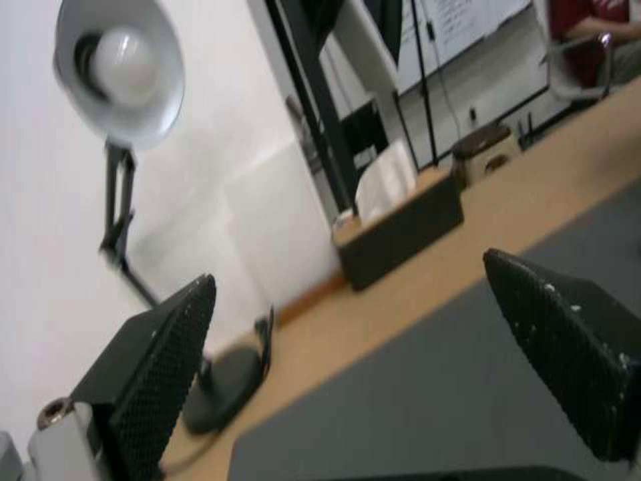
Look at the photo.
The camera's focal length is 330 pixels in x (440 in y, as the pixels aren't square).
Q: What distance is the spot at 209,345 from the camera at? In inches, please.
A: 27.8 inches
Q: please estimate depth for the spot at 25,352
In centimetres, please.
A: 64.9 centimetres
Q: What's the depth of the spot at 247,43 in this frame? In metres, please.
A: 0.571 metres
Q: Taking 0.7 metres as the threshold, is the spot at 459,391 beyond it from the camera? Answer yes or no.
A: No
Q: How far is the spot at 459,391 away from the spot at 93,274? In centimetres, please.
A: 65.8 centimetres
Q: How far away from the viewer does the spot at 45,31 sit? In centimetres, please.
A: 52.5 centimetres
